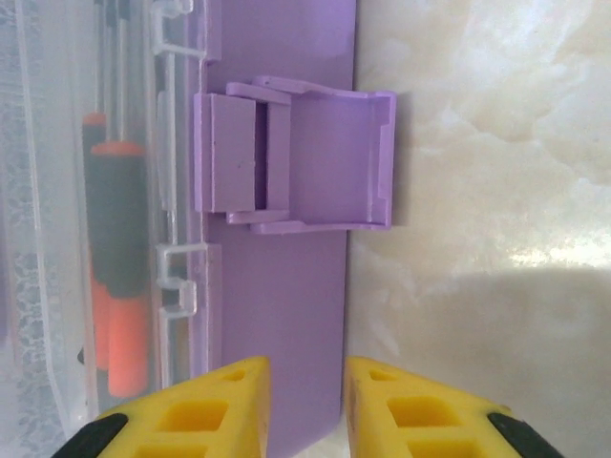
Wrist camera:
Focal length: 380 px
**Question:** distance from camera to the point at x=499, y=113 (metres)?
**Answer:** ~0.110 metres

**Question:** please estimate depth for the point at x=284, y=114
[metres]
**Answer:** ~0.115 metres

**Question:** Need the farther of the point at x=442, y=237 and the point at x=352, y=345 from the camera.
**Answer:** the point at x=352, y=345

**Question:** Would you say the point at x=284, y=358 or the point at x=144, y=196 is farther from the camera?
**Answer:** the point at x=284, y=358

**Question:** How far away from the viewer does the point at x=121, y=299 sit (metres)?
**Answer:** ~0.112 metres

